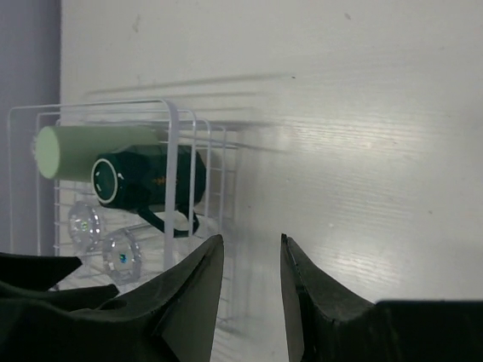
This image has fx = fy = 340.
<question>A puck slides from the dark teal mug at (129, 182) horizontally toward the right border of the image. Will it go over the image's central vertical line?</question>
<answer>yes</answer>
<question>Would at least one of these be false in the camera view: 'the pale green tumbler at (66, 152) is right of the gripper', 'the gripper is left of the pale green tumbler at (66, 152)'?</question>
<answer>yes</answer>
